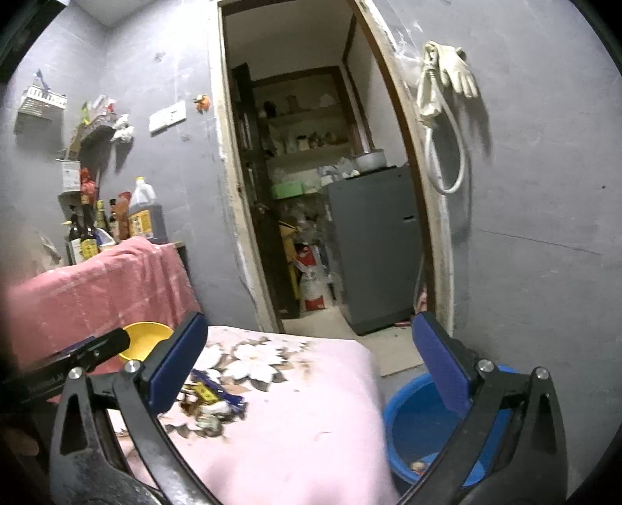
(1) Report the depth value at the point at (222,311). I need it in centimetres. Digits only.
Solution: 83.3
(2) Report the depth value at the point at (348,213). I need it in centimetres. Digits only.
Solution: 115.4
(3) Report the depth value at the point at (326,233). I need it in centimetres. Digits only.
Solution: 148.6
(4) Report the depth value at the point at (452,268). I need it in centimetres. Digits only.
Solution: 80.9
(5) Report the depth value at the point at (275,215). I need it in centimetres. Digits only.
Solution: 167.5
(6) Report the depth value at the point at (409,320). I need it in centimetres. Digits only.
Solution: 124.9
